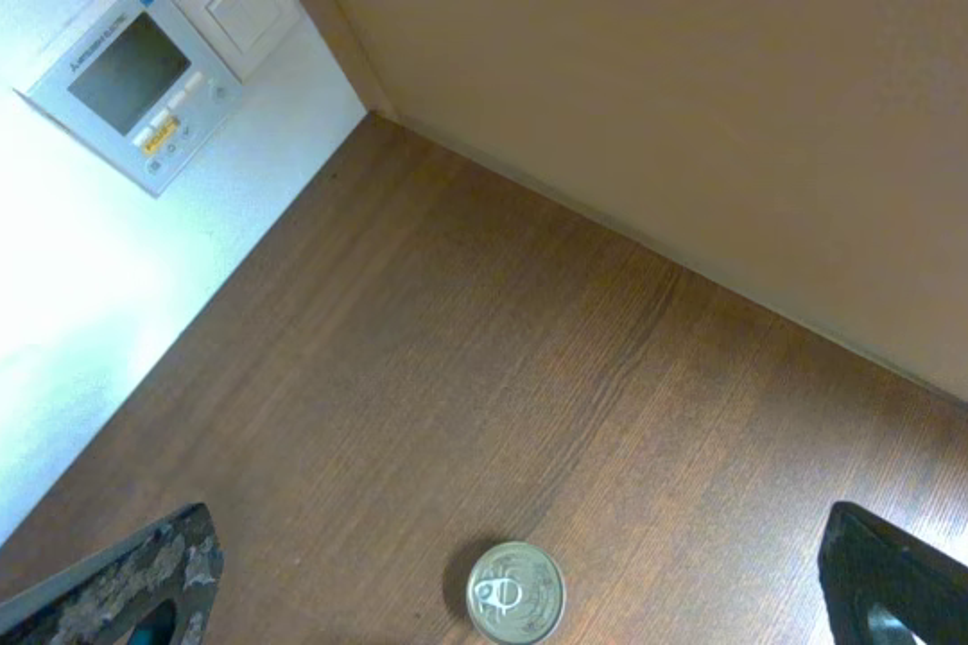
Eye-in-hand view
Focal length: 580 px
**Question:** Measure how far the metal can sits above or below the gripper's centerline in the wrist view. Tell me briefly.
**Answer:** Moving 30.3 cm down aligns it.

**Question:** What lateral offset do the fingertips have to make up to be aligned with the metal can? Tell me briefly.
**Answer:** Close to 0.8 cm to the left.

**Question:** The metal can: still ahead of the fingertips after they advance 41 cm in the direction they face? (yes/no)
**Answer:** no

